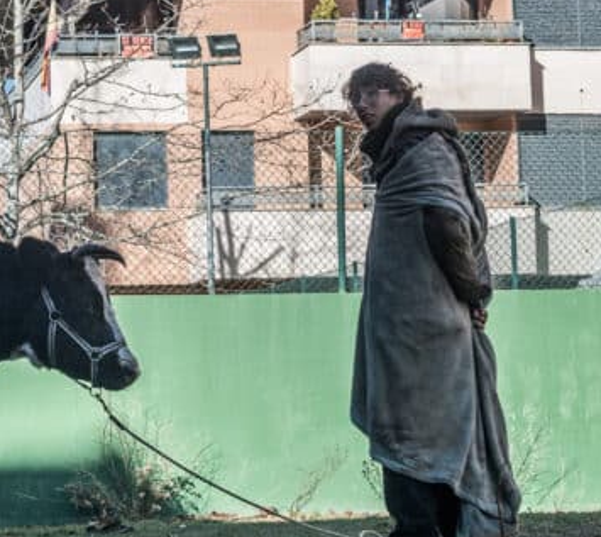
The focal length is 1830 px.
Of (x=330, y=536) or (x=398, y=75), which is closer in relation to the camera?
(x=398, y=75)

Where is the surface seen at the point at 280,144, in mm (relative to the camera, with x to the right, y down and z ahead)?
(-404, -2450, 36338)

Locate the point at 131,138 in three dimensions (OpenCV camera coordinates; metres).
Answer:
(-3.19, -2.46, 34.36)

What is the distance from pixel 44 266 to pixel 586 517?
4.56 metres

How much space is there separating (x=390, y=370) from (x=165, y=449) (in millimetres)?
6637

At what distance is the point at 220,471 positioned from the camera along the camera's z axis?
609 inches

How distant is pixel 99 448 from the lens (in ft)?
49.2

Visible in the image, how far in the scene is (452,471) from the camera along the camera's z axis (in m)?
8.66

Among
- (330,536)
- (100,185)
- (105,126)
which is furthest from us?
(105,126)

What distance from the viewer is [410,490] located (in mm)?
8857

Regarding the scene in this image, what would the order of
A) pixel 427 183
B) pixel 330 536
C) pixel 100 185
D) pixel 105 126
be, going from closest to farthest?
pixel 427 183 < pixel 330 536 < pixel 100 185 < pixel 105 126

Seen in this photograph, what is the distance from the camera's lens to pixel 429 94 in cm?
3774

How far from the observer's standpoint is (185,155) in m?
33.5

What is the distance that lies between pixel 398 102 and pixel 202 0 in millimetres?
29185

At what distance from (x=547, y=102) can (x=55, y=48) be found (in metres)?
10.9

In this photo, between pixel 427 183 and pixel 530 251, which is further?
pixel 530 251

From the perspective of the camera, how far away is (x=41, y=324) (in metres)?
11.2

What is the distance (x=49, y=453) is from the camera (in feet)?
48.9

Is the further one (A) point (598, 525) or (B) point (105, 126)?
(B) point (105, 126)

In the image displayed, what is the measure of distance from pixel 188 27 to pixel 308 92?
348 centimetres

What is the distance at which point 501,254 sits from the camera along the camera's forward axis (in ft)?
109

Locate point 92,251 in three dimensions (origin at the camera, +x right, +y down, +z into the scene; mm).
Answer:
(-1302, -106, 11406)

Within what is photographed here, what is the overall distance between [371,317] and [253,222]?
17.4 meters
